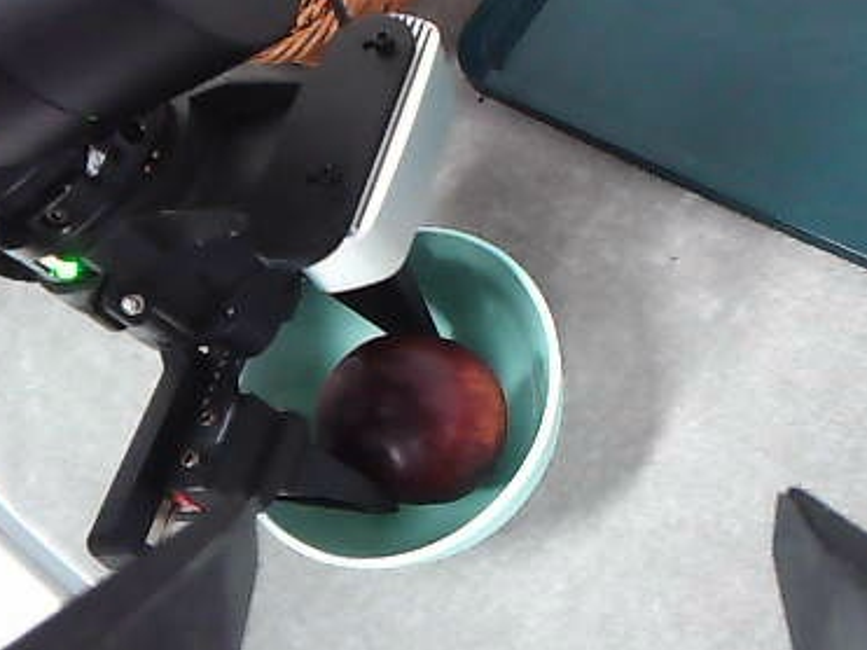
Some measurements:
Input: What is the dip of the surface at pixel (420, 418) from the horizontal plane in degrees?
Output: 34
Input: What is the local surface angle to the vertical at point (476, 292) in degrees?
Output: 23
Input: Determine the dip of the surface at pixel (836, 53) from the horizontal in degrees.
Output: 1
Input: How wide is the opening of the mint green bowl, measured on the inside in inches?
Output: 4.1
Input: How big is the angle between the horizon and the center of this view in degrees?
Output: 60
